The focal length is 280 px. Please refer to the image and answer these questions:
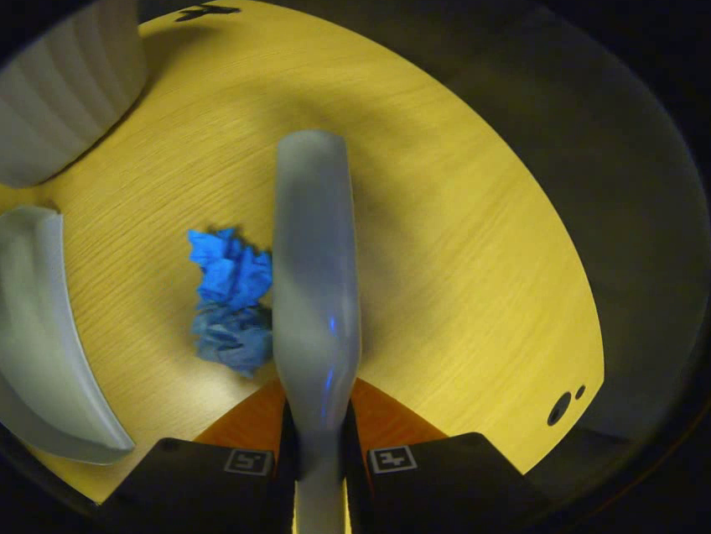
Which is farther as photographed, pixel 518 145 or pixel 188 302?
pixel 518 145

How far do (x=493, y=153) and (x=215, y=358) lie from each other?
0.302 meters

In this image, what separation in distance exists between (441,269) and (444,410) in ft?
0.423

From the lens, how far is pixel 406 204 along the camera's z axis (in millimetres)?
185

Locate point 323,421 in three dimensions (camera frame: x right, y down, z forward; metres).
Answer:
(-0.010, 0.070, 0.091)

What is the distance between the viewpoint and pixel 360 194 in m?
0.176

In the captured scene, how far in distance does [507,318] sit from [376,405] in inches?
6.27

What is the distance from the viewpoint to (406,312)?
0.177 metres

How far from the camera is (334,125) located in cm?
17.7

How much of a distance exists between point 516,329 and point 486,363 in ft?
0.152

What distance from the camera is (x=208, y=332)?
0.424 ft

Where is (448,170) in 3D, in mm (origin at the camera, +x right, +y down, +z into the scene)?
(80, -88, 201)

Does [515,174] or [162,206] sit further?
[515,174]

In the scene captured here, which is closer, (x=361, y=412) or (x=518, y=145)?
(x=361, y=412)

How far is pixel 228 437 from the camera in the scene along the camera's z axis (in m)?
0.072

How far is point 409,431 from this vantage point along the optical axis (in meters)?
0.083

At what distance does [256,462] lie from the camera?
0.184 ft
